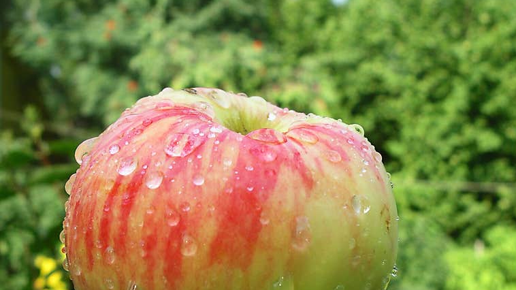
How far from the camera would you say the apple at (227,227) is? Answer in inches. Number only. 6.8
